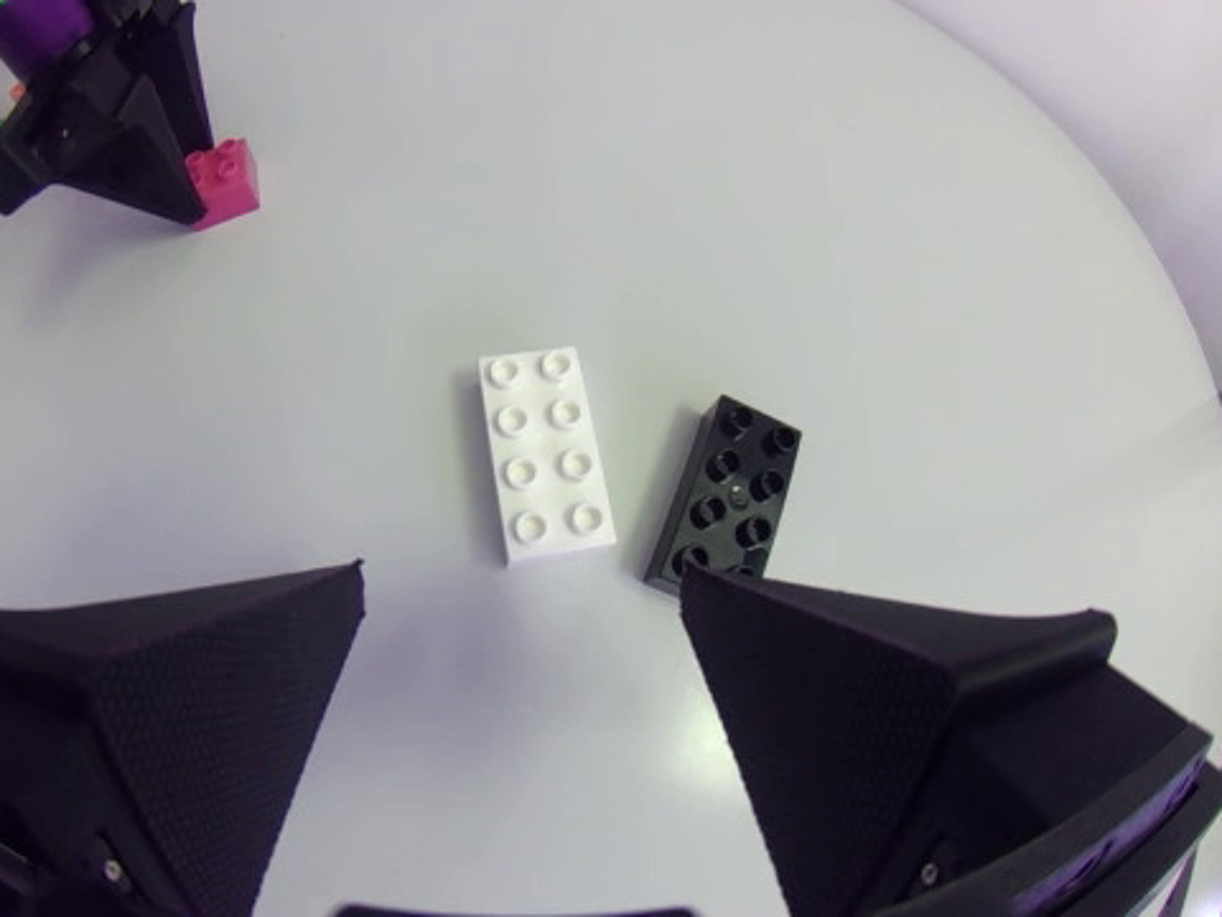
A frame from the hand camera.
Prompt: I want to know how far the black brick @ (x=739, y=492) is from the camera. (in cm) Tell me briefly.
Response: The camera is 16.7 cm from the black brick @ (x=739, y=492).

Prompt: Is the breadth of the white brick @ (x=553, y=457) smaller than 1 cm?
Response: no

Prompt: From the image, estimate how long the white brick @ (x=553, y=457) really is. (in cm) Tell me briefly.
Response: 6.2 cm, roughly.

Prompt: The white brick @ (x=553, y=457) — depth (cm)? Tell me briefly.
Response: It's 16.8 cm away.

